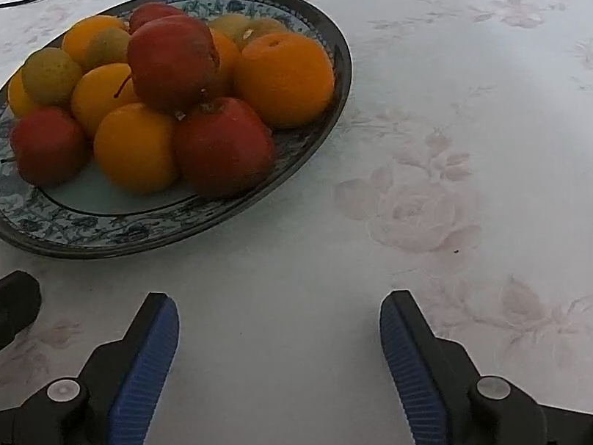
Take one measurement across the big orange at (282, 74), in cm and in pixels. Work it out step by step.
Physical span ≈ 3.6 cm
Opposite edges: (249, 42), (323, 112)
Span in the image = √((323 − 249)² + (112 − 42)²) = 102 px
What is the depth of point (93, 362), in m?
0.084
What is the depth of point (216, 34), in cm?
16.7
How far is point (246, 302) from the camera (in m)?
0.134
